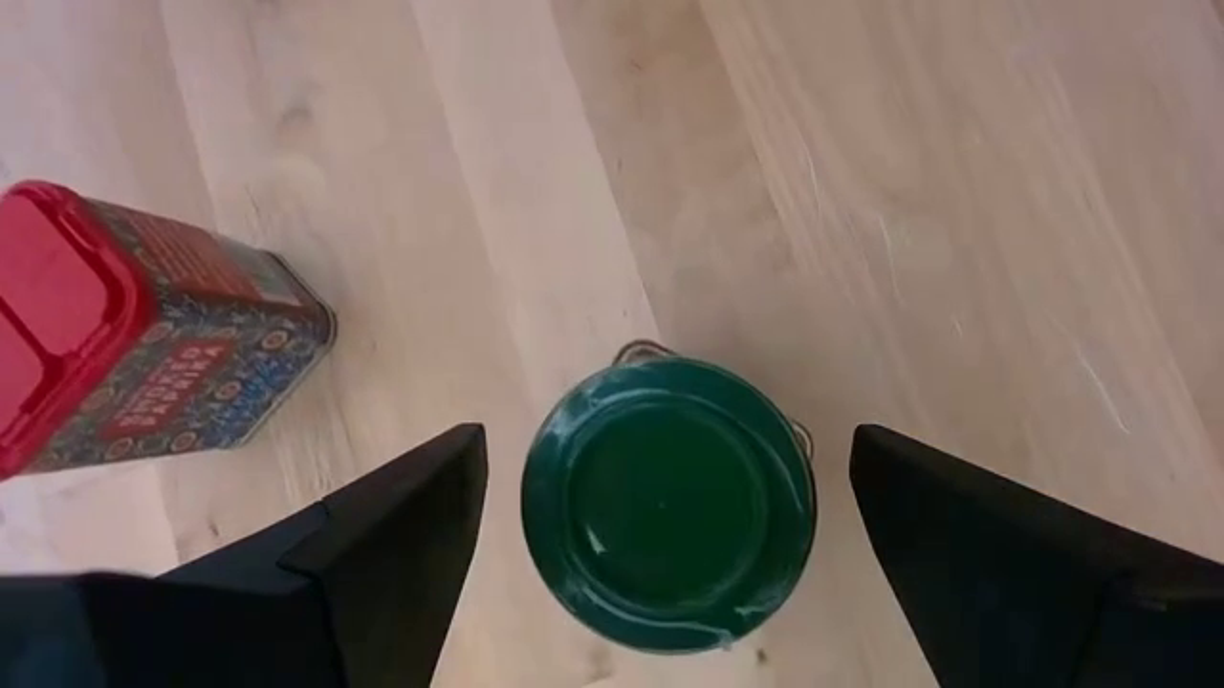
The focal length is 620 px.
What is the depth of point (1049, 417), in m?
0.182
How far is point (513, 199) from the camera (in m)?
0.209
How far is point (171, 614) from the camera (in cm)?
4.3
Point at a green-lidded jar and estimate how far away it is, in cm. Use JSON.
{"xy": [668, 505], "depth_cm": 9.1}
